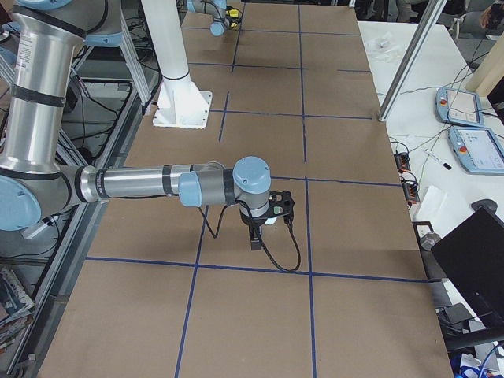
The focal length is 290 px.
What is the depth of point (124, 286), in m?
0.982
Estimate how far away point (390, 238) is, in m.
1.085
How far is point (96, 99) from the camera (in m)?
2.570
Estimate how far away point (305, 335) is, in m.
0.897
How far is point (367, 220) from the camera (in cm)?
112.8
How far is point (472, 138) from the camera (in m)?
1.496
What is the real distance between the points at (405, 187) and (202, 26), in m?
1.618
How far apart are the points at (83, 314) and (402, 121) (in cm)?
169.2
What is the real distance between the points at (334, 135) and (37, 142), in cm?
116.8
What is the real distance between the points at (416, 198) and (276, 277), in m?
0.749
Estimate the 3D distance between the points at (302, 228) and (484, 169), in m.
0.964
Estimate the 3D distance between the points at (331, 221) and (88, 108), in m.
2.439
